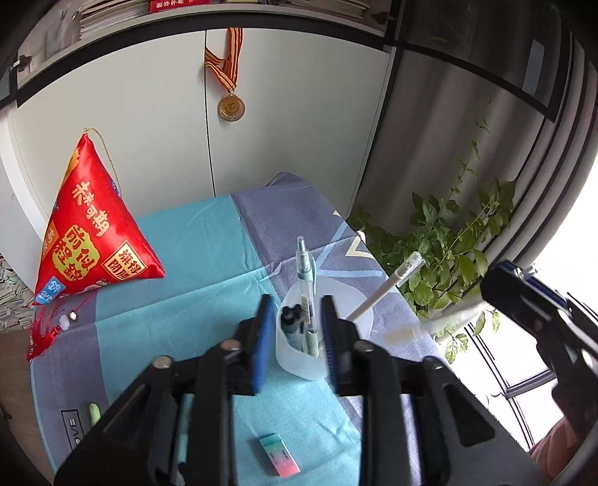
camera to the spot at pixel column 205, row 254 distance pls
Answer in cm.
About 30 centimeters.
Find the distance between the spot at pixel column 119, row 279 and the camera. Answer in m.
About 0.22 meters.
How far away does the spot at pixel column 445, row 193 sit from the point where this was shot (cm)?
About 59 centimeters.
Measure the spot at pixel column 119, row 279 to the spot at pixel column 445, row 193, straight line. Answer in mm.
About 800 millimeters.
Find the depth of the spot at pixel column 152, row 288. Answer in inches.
About 10 inches.
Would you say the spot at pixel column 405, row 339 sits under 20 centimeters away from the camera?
Nope.
